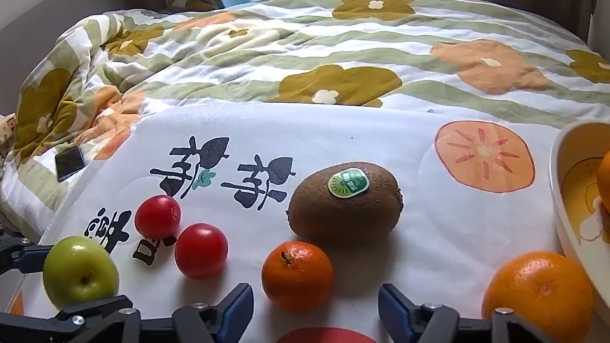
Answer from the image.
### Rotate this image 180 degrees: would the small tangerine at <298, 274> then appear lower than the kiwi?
No

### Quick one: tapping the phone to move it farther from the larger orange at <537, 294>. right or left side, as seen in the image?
Right

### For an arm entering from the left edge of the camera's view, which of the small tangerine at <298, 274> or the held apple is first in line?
The held apple

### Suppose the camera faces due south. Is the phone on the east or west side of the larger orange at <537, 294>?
East

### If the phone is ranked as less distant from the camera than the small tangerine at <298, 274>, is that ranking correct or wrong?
Wrong

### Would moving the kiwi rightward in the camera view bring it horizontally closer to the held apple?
No

